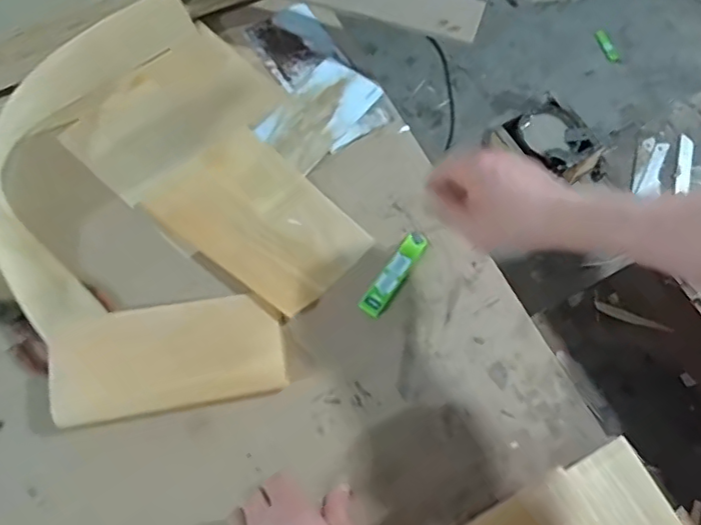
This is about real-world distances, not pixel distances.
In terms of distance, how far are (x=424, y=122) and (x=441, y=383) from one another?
1270mm

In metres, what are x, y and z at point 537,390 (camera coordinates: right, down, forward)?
(0.202, 0.138, 0.601)

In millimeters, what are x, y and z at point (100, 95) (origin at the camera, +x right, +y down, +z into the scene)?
(-311, -209, 773)

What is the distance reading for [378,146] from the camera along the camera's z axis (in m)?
0.743

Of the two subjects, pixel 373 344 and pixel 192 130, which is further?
pixel 192 130

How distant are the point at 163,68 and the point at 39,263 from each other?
0.293 meters

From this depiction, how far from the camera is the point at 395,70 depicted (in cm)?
177.8

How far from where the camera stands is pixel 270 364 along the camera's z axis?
62.4cm

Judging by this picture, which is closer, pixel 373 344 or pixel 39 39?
pixel 373 344

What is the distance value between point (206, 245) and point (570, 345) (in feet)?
1.769

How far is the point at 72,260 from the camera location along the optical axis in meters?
0.698

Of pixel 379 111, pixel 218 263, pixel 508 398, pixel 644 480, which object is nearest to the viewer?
pixel 644 480

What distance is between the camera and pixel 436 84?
176.5 cm

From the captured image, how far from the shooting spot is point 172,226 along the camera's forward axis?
0.713 metres

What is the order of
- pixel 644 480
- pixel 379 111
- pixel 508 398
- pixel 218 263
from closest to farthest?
pixel 644 480 < pixel 508 398 < pixel 218 263 < pixel 379 111

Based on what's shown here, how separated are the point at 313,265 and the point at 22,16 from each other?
0.454 meters

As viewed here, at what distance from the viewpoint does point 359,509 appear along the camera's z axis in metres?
0.552

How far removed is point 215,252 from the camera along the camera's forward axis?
692 mm

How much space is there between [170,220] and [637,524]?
59.9 cm

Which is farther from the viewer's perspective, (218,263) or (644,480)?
(218,263)

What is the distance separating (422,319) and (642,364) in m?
0.405

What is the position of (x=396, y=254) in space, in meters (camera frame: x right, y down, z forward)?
(0.054, -0.008, 0.664)

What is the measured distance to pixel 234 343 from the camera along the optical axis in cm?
64.5
